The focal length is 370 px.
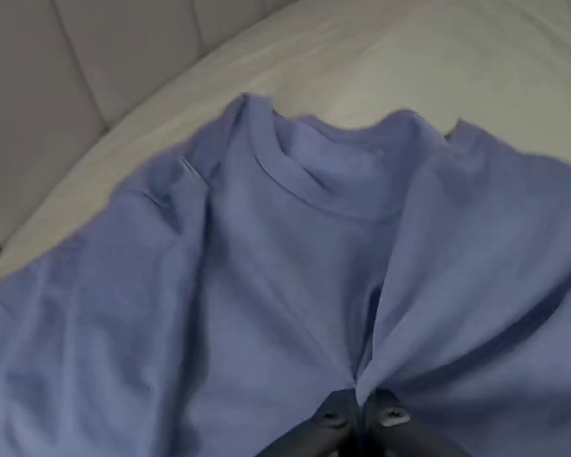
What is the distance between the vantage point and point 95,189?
11.46 inches

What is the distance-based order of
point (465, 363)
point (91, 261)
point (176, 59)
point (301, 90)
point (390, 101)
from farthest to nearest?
1. point (176, 59)
2. point (301, 90)
3. point (390, 101)
4. point (91, 261)
5. point (465, 363)

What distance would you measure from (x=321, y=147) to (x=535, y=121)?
17.5 centimetres

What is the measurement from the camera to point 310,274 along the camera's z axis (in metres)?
0.185

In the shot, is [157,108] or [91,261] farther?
[157,108]

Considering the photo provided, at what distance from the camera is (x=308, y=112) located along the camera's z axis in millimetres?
294

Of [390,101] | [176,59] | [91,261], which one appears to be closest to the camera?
[91,261]

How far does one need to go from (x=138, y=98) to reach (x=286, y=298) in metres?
0.302

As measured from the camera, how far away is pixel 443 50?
340 millimetres

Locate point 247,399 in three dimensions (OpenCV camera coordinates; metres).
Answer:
(-0.020, 0.076, 0.158)

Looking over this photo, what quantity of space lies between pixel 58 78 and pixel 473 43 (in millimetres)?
417

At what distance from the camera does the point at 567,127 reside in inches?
9.06

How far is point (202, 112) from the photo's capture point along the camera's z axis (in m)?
0.330

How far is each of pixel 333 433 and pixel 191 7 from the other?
1.485 feet

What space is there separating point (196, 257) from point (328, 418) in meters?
0.136

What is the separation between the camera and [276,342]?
0.560 feet

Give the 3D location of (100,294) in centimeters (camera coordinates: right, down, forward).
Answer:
(-10.9, 3.7, 20.1)

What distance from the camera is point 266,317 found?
18.0 centimetres

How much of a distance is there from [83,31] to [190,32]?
147mm

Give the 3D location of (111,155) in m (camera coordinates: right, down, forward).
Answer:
(-0.161, -0.066, 0.318)

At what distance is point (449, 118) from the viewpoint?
258 mm

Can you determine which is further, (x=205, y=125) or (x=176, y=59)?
(x=176, y=59)

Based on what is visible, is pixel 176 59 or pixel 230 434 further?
pixel 176 59
